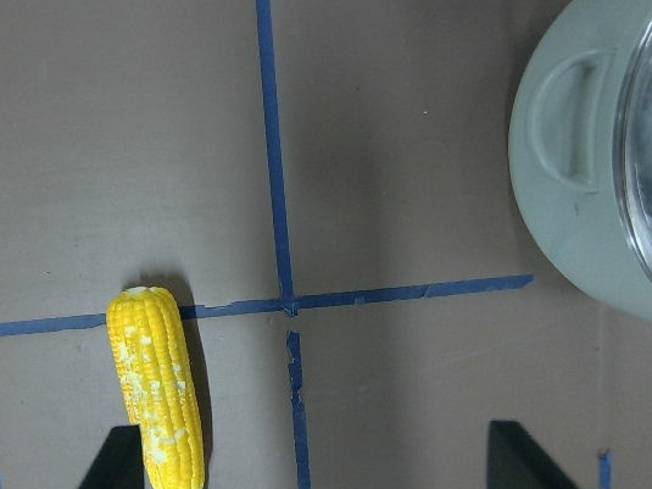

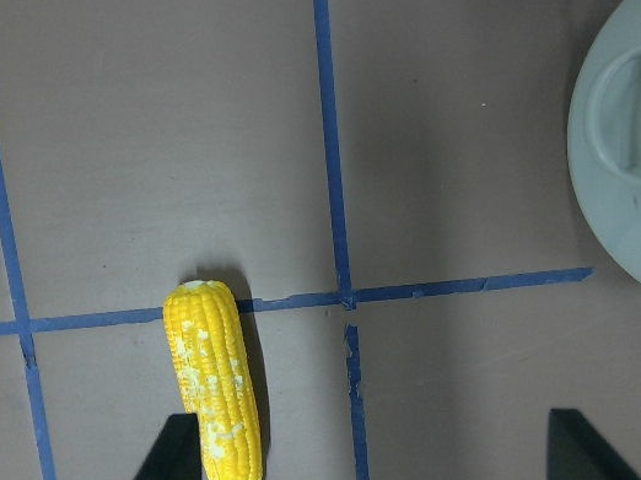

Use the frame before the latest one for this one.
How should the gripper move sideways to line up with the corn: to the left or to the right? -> left
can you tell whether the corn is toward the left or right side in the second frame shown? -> left
